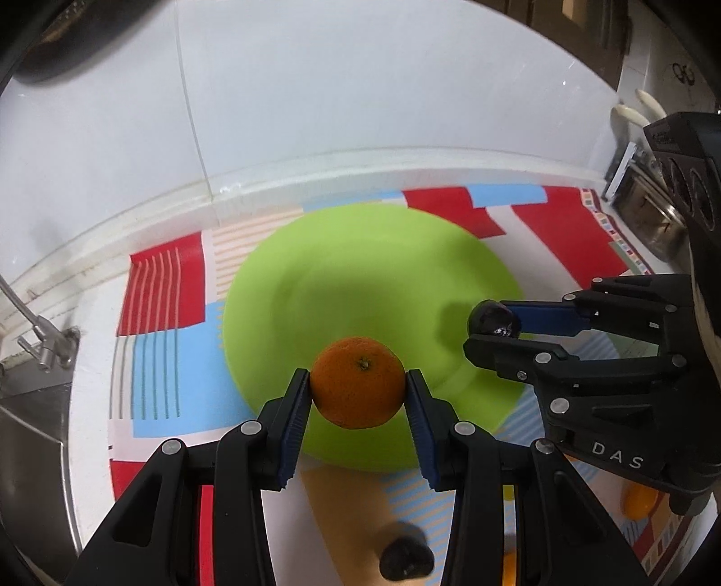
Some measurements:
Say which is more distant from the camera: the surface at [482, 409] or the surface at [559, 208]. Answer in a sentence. The surface at [559, 208] is deeper.
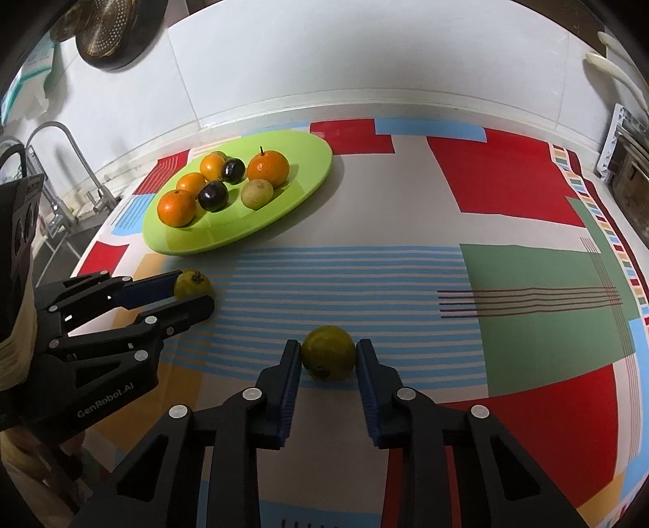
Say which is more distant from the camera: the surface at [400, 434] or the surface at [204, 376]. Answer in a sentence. The surface at [204, 376] is deeper.
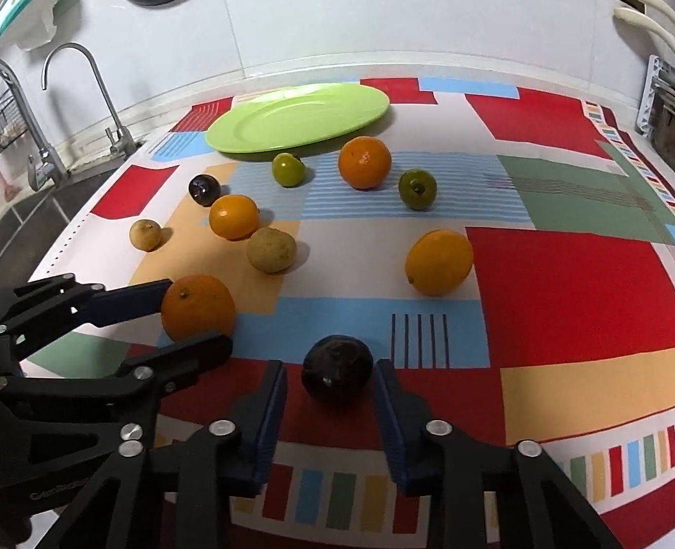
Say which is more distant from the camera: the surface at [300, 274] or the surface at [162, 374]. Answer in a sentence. The surface at [300, 274] is deeper.
